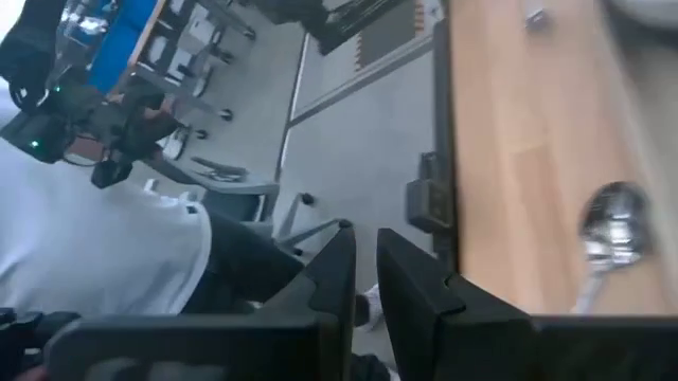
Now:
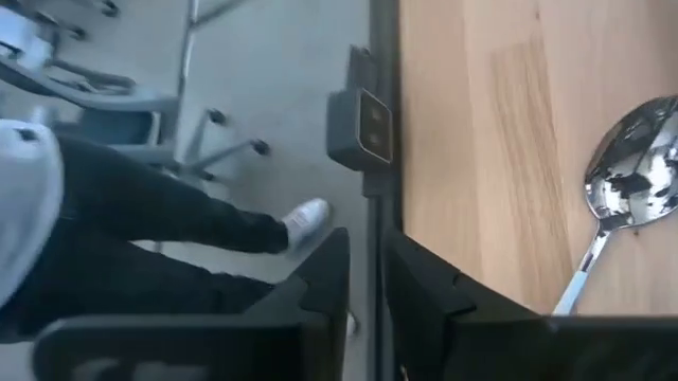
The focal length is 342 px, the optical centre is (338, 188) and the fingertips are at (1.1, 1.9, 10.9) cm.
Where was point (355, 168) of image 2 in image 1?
[427, 230]
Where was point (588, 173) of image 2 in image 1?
[580, 230]
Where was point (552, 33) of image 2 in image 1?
[557, 141]
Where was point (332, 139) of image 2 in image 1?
[410, 210]
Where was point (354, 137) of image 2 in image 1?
[424, 209]
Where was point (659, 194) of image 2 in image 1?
[627, 244]
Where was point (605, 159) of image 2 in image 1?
[589, 221]
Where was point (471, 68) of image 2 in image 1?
[505, 164]
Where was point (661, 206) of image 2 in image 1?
[631, 252]
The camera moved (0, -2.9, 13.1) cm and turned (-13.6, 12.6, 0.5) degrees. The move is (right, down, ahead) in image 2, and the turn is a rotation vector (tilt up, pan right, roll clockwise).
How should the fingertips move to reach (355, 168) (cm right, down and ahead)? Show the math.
Same point in image 1: (427, 230)
Lens distortion: small
Without the rotation = (427, 230) rotated by (13.6, -12.6, -0.5) degrees = (350, 148)
Shift in y = 148 - 168 = -20 px
Pixels from centre = 148 - 188 = -40 px
Depth = (focal length · move down - pixels from centre · move ahead) / shift = (342 · (-2.9) - (-40) · 13.1) / (-20) = (-991.8 - (-524)) / (-20) = -467.8 / (-20) = 23.4 cm
Right of the camera = (x - centre x) · depth / focal length = (355 - 338) · 23.4 / 342 = 1.2 cm
Down from the camera = (y - centre y) · depth / focal length = (168 - 188) · 23.4 / 342 = -1.4 cm
Offset = (right, down, depth) - fingertips = (1.2, -1.4, 23.4) - (1.1, 1.9, 10.9) = (0.1, -3.3, 12.5) cm
If I closed now, would that point be between the fingertips? no
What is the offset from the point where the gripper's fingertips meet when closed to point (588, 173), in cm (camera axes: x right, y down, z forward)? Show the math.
Same point in image 1: (580, 230)
Lens distortion: small
Without the rotation = (580, 230) rotated by (13.6, -12.6, -0.5) degrees = (481, 146)
Shift in x = 481 - 588 = -107 px
Pixels from centre = 481 - 338 = 143 px
Depth = (focal length · move right - pixels from centre · move ahead) / shift = (342 · 0 - 143 · 13.1) / (-107) = (0 - 1873.3) / (-107) = -1873.3 / (-107) = 17.5 cm
Right of the camera ≈ 13.0 cm
Down from the camera ≈ -0.8 cm
Offset = (right, down, depth) - fingertips = (13.0, -0.8, 17.5) - (1.1, 1.9, 10.9) = (11.9, -2.7, 6.6) cm
If I closed now, would that point be between the fingertips? no
